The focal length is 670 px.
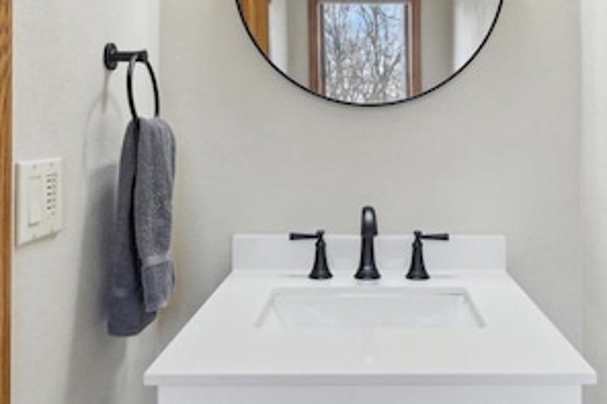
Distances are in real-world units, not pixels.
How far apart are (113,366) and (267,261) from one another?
415 mm

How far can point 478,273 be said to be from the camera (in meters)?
1.58

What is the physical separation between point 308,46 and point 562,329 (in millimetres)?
919

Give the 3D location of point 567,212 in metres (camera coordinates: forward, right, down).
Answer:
(1.58, 0.64, 0.02)

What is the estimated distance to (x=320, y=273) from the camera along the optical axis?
1.57 meters

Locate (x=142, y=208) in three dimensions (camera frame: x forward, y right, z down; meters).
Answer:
(1.24, -0.28, 0.01)

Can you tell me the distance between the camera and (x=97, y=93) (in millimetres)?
1242

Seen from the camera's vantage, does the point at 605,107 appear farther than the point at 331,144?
No

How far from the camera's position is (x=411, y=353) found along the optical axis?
110 centimetres

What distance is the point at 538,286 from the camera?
1603 mm

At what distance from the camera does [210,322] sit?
1.28m

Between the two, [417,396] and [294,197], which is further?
[294,197]

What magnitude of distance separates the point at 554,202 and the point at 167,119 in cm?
96

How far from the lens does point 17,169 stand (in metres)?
0.98

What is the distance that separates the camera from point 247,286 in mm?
1536

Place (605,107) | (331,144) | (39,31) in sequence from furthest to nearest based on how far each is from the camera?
(331,144) → (605,107) → (39,31)

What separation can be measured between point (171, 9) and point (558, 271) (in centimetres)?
113

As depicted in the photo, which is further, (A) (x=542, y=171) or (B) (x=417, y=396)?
(A) (x=542, y=171)

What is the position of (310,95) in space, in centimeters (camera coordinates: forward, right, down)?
(160, 2, -26)

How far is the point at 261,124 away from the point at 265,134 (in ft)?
0.09

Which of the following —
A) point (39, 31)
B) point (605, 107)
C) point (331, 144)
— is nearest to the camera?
point (39, 31)

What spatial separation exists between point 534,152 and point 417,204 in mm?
309

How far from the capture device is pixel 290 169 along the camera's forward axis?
163cm
